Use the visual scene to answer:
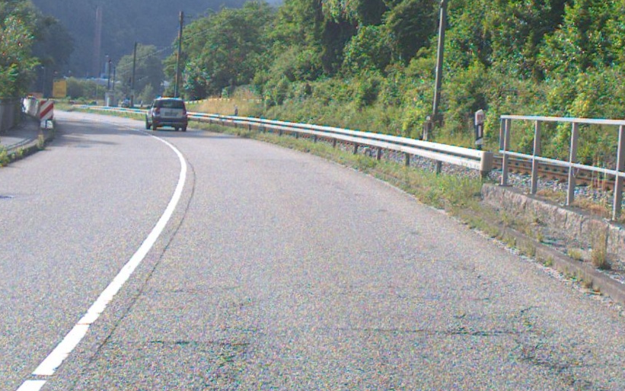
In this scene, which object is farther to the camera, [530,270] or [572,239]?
[572,239]

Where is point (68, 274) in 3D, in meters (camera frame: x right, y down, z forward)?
(-2.23, 0.68, 11.43)

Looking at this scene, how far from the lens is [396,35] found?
6680 cm

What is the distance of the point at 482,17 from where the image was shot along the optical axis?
57.4 meters

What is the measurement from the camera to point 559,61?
44511 millimetres

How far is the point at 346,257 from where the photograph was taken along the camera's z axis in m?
12.9

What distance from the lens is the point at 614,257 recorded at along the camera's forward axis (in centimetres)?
1151

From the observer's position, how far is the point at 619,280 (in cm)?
1052

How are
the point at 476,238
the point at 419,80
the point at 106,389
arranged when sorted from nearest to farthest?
the point at 106,389 < the point at 476,238 < the point at 419,80

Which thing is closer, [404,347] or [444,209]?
[404,347]

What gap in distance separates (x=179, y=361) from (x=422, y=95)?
48137 mm

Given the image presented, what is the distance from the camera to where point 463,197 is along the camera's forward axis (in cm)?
1847

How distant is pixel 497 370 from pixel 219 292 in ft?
11.5

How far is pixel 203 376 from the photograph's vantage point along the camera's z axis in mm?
7117

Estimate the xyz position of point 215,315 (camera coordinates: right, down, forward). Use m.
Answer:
(-0.71, 0.84, 9.16)

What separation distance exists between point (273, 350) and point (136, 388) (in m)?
1.32

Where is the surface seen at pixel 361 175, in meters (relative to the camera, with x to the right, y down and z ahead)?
(1.12, -0.43, 27.86)

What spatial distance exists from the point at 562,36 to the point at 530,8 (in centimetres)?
291

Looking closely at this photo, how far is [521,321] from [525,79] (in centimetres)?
4023

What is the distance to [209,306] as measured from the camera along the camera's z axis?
9581mm

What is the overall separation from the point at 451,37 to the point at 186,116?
14725mm

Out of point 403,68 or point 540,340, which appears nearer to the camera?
point 540,340

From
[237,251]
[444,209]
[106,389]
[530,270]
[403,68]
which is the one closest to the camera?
[106,389]
